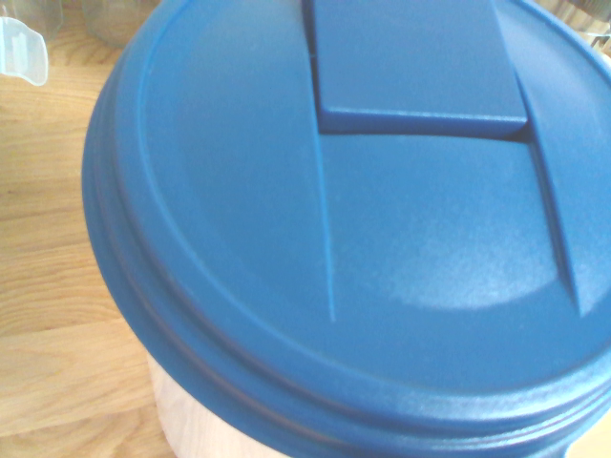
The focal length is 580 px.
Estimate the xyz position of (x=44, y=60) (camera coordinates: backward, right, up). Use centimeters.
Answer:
(-34.4, -15.4, 9.6)

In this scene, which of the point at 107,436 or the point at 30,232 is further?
the point at 30,232

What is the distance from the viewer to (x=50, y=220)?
0.343 metres

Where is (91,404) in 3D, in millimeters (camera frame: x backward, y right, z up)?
(-291, -108, -90)

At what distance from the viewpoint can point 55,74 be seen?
40.8 centimetres

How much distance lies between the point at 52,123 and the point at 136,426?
0.207 m

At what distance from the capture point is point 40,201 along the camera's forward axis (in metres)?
0.349

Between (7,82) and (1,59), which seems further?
(7,82)

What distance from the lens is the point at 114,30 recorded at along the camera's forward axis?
17.01 inches

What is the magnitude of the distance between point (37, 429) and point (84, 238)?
0.359 feet

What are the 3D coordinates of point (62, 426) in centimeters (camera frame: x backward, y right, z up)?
(-28.3, -11.8, -9.8)

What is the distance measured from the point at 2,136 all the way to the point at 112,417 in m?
0.195

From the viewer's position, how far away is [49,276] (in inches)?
12.75

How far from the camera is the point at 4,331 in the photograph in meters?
0.302

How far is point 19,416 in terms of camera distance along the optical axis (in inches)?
11.06

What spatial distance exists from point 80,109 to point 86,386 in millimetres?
194

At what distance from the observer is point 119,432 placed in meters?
0.287

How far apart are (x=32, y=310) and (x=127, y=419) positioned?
0.259 ft

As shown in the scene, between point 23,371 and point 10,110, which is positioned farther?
point 10,110

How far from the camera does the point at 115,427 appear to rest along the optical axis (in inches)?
11.33

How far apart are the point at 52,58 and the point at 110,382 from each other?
0.245 metres
